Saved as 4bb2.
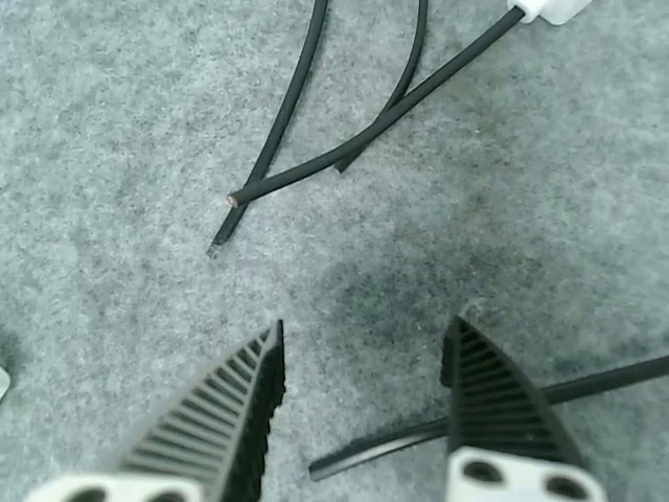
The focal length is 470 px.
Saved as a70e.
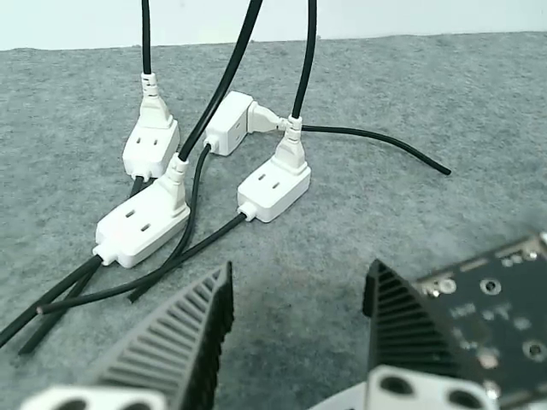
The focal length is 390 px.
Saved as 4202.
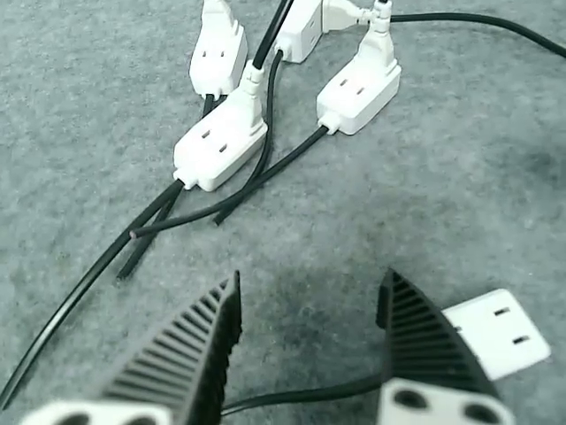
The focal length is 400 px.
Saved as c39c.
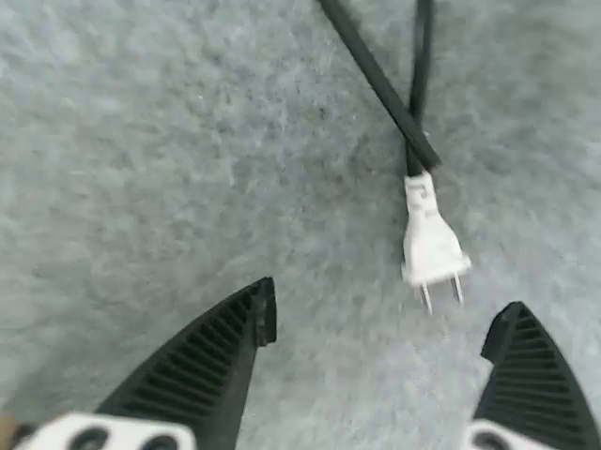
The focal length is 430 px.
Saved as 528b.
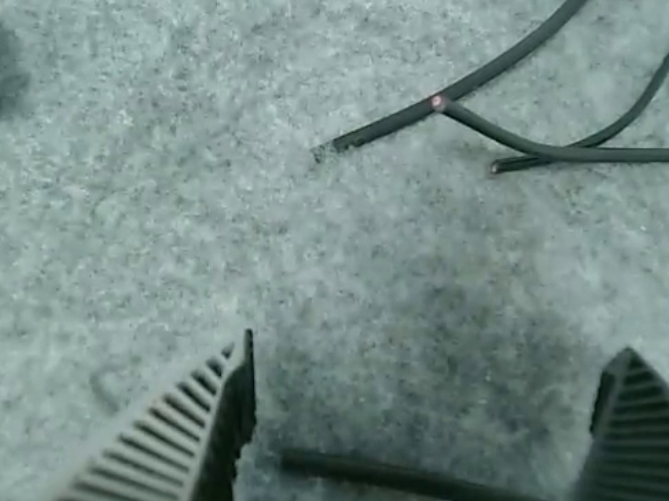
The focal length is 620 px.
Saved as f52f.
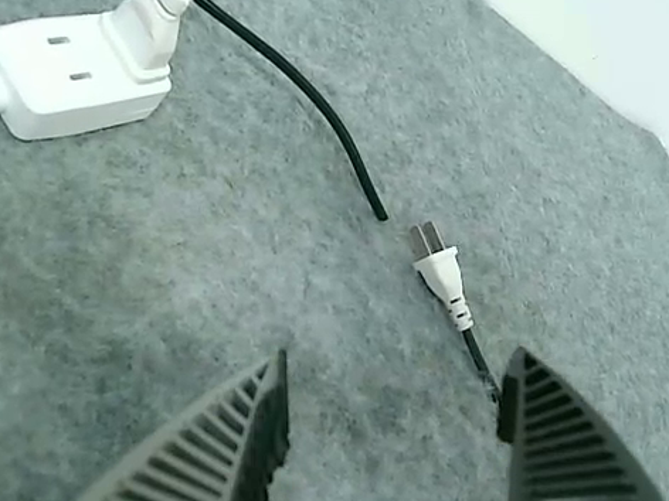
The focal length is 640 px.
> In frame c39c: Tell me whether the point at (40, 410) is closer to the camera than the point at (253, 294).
No.
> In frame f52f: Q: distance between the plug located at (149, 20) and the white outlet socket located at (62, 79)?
2.6cm.
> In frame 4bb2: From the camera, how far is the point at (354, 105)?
14.6cm.
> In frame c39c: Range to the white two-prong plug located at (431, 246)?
16.3cm.
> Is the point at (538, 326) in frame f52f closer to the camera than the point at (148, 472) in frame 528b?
No.
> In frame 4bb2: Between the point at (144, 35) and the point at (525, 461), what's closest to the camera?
The point at (525, 461).
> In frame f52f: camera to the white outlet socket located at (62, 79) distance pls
15.6cm.
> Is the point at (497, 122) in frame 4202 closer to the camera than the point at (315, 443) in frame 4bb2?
No.
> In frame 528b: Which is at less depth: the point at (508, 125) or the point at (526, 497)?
The point at (526, 497).
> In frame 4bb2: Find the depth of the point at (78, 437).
14.3cm.
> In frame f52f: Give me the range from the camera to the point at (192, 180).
18.3cm.
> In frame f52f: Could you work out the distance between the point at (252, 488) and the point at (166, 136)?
11.4cm.
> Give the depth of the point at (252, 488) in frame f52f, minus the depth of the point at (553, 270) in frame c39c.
-8.4cm.
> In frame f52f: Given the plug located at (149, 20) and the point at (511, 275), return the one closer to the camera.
The plug located at (149, 20).
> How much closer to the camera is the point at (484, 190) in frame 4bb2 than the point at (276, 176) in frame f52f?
6.5cm.
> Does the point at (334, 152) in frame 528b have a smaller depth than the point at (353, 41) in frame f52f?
Yes.
